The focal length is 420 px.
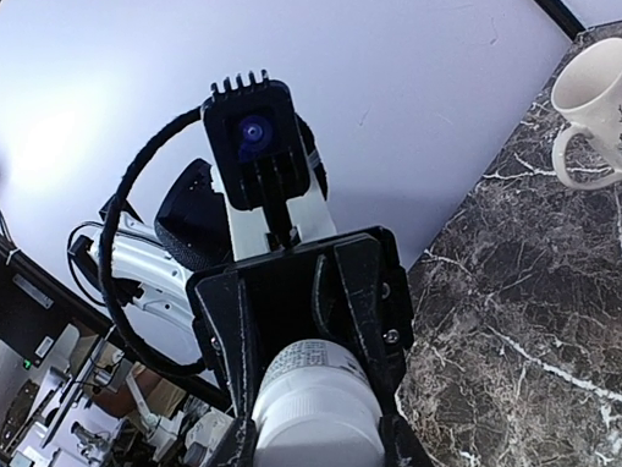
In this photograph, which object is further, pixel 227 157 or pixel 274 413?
pixel 227 157

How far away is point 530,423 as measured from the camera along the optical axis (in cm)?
30.7

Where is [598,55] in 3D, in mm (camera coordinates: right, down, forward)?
(266, -163, 300)

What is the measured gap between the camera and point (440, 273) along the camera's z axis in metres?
0.60

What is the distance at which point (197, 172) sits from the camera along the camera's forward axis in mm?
254

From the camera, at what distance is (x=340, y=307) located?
0.16 meters

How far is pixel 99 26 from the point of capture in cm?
60.1

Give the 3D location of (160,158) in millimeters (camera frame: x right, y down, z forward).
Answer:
(-254, -126, 669)

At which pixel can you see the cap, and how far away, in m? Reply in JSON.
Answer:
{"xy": [317, 466], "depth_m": 0.077}

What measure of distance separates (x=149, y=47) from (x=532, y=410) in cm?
73.0

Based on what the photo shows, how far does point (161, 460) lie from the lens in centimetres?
121.4

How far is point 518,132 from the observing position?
2.058ft

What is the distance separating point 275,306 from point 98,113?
62.8 centimetres

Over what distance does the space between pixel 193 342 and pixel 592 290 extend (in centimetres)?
66.8

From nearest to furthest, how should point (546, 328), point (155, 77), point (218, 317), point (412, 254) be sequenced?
point (218, 317) < point (546, 328) < point (155, 77) < point (412, 254)

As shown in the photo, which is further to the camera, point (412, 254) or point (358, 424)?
point (412, 254)

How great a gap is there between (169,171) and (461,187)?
51.1cm

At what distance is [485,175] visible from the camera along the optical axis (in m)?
0.65
